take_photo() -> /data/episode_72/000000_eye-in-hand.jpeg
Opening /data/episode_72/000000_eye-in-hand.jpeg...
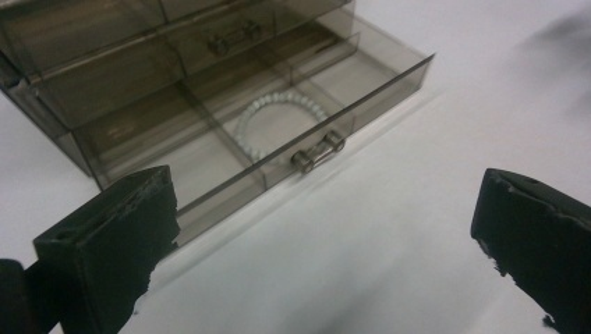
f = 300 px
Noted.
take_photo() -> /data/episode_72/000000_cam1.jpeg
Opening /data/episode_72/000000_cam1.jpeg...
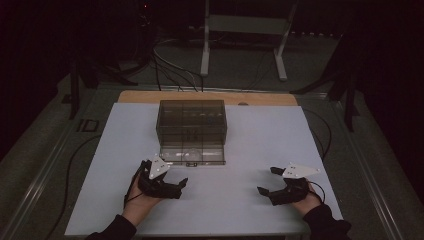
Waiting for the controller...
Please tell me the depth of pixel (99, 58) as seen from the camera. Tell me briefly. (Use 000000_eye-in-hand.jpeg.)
Close to 0.153 metres.
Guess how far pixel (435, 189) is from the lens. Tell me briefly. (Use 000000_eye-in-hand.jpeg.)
Close to 0.182 metres.
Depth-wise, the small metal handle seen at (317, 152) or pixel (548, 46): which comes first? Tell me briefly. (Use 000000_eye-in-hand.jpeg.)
The small metal handle seen at (317, 152) is closest.
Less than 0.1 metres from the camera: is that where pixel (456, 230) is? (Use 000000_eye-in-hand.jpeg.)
no
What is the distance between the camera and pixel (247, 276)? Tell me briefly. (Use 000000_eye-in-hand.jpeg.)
It's about 0.154 metres away.
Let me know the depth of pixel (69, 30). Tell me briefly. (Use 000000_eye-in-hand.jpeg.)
0.139 metres or so.
